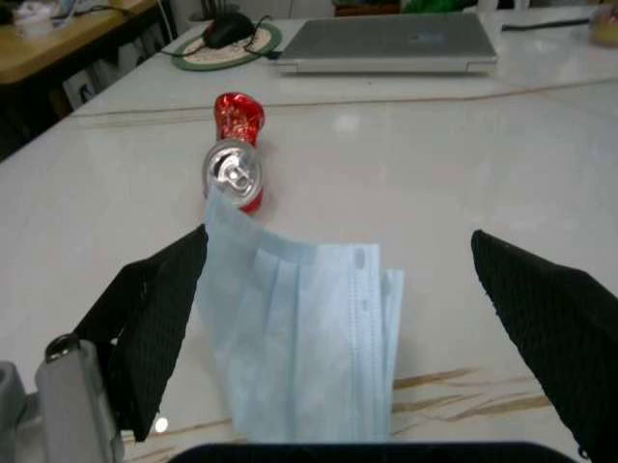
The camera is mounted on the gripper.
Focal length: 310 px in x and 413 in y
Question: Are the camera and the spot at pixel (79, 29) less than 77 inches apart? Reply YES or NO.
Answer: YES

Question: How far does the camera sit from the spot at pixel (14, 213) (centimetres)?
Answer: I'd say 32.5 centimetres.

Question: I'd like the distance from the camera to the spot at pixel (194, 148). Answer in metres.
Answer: 0.374 metres, roughly.

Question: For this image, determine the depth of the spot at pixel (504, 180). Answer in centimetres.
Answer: 28.2 centimetres or so.

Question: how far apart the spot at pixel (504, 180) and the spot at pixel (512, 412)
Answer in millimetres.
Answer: I get 174 millimetres.

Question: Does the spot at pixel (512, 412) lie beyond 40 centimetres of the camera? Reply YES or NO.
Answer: NO

